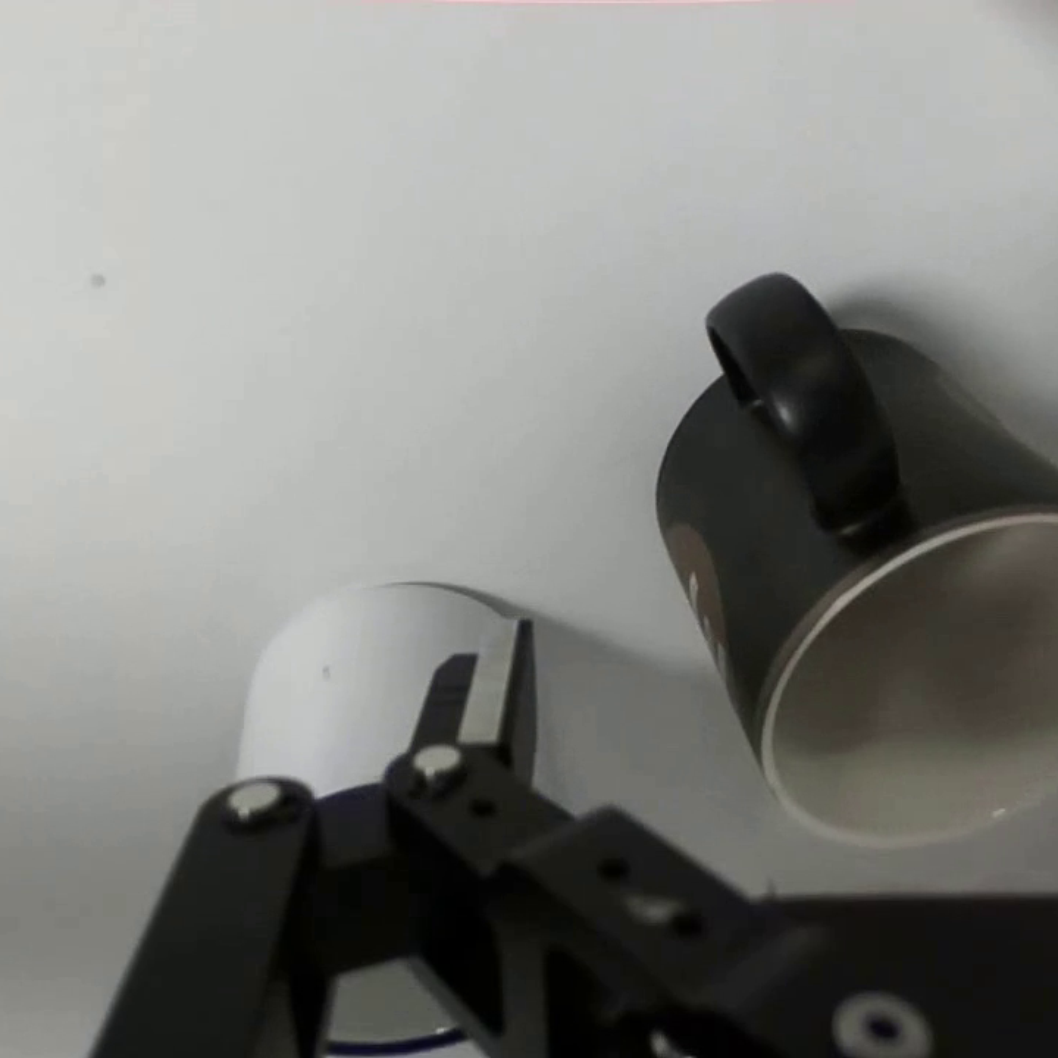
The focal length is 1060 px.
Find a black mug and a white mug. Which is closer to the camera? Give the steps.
Black mug: pixel (841, 573), depth ~ 19.3 cm
White mug: pixel (341, 691), depth ~ 24.7 cm
Compare the depths: 19.3 < 24.7
Answer: black mug
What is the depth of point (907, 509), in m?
0.194
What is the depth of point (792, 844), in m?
0.358
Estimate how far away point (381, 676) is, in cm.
24.9
